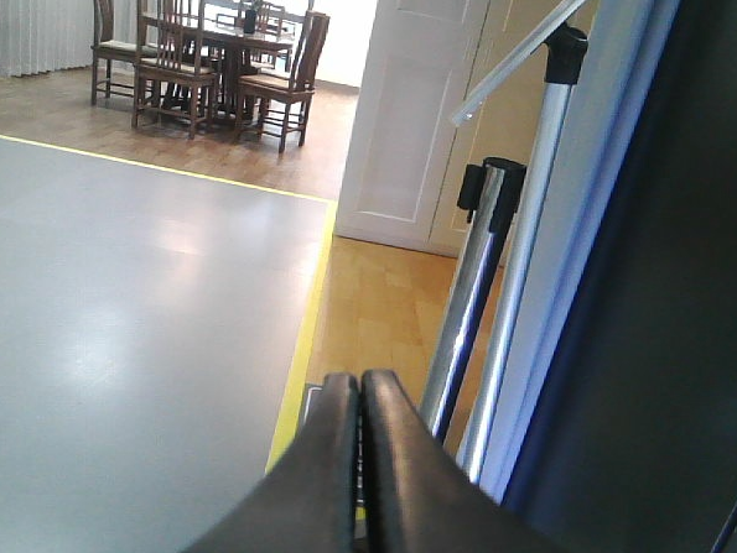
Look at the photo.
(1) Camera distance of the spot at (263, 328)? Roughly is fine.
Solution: 7 ft
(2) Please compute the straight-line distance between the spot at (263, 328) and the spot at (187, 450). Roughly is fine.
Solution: 2 ft
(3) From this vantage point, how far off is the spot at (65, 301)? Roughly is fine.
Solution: 6 ft
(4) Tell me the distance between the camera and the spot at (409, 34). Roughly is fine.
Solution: 8 ft
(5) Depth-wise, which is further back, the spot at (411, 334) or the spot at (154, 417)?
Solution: the spot at (411, 334)
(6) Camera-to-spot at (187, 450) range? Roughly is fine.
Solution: 5 ft
